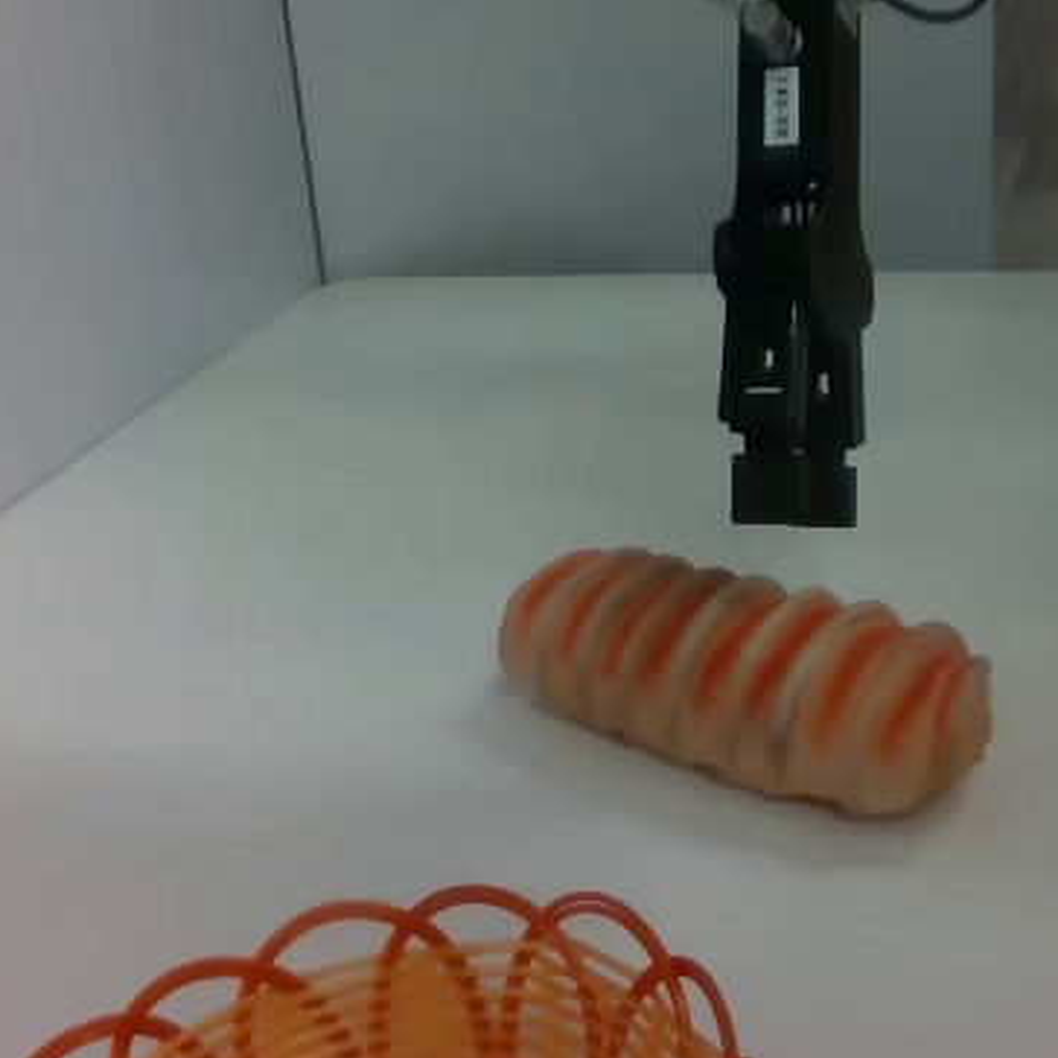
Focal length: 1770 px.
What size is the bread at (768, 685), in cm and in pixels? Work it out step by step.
Real span ≈ 13.8 cm
Endpoints: (503, 623), (988, 737)
Apparent span = √((988 − 503)² + (737 − 623)²) = 498 px
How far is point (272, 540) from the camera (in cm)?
64.4
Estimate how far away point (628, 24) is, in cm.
89.6
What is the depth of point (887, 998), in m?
0.383
